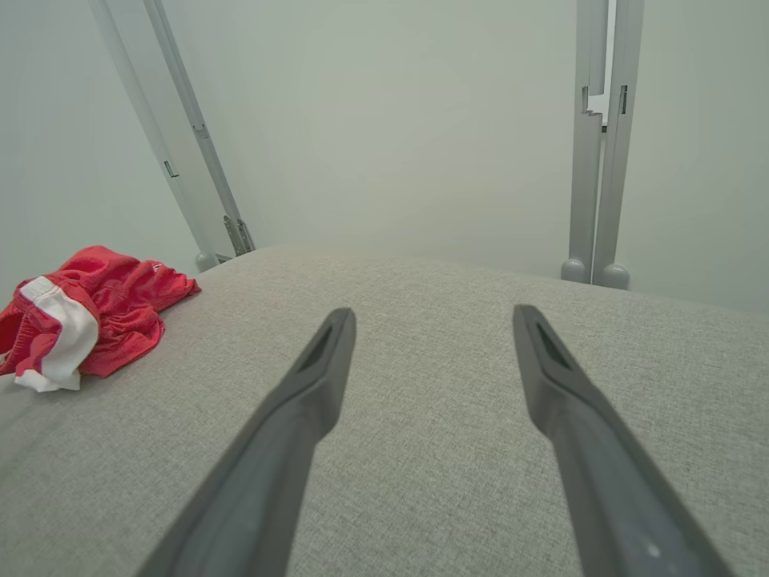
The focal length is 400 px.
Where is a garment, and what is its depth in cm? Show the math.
Location: (79, 325)
Edges: (57, 271), (113, 372)
Size in pixels = √((113 − 57)² + (372 − 271)²) = 115 px
Actual size ≈ 9.9 cm
Depth = focal length × actual size / size in pixels = 400 × 9.9 / 115 = 34.4 cm
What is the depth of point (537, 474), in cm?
20.3
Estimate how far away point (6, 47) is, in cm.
61.1
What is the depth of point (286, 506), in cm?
6.7
